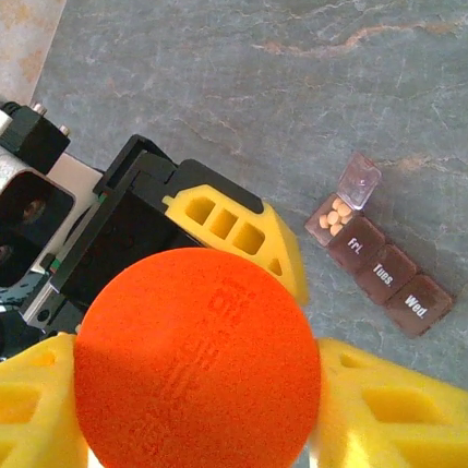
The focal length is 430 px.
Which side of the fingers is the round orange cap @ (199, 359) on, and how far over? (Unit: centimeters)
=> 0.1 left
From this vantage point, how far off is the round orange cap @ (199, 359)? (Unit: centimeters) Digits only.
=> 7.8
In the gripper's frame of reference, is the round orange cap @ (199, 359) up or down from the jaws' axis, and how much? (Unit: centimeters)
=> 1.2 up
